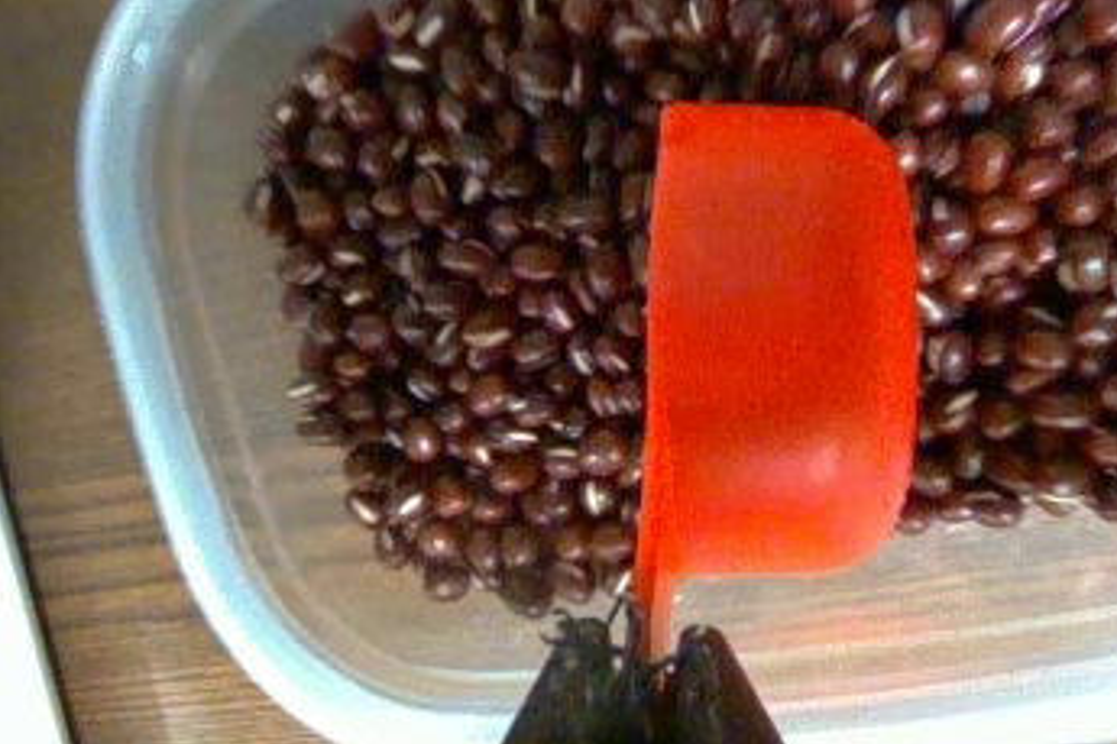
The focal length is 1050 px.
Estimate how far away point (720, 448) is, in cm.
9.9
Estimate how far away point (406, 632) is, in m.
0.150
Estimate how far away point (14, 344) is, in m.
0.258
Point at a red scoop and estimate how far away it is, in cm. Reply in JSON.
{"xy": [781, 234], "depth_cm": 10.3}
